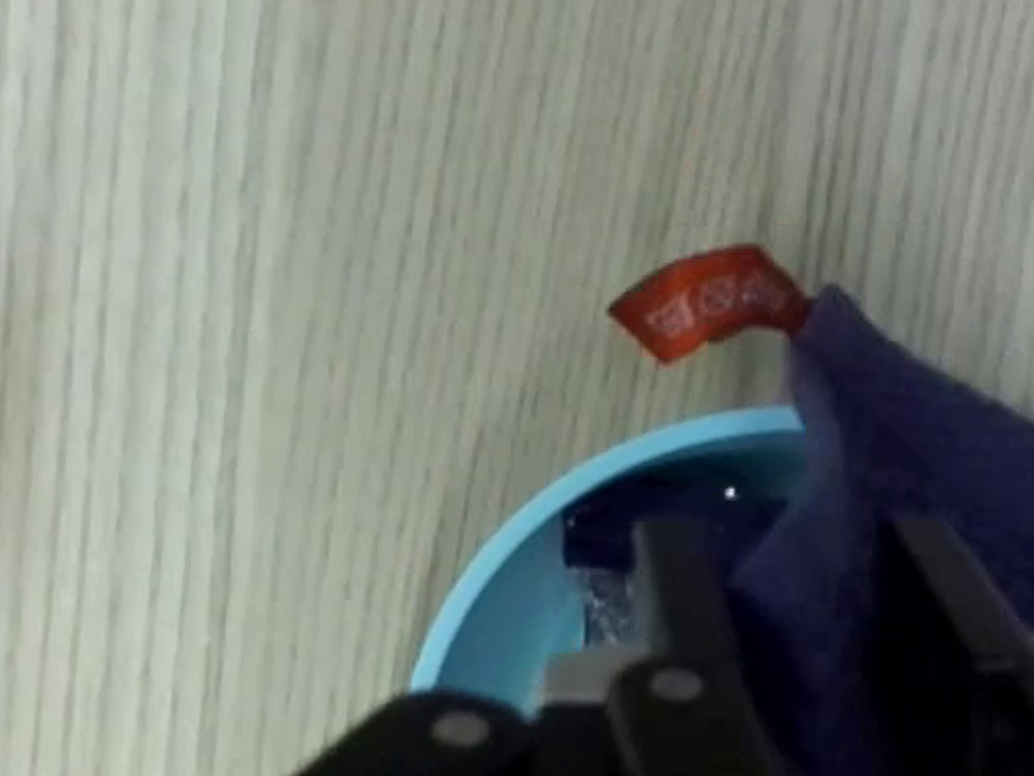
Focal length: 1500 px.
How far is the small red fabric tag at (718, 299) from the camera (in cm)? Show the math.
True span ~ 3.0 cm
Opposite edges: (617, 323), (796, 282)
Span in pixels = sqrt((796 - 617)**2 + (323 - 282)**2) = 184 px
Depth = focal length * true span / span in pixels = 1500 * 3.0 / 184 = 24.5 cm
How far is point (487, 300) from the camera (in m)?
0.251
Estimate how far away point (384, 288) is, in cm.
25.3
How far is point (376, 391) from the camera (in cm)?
25.6
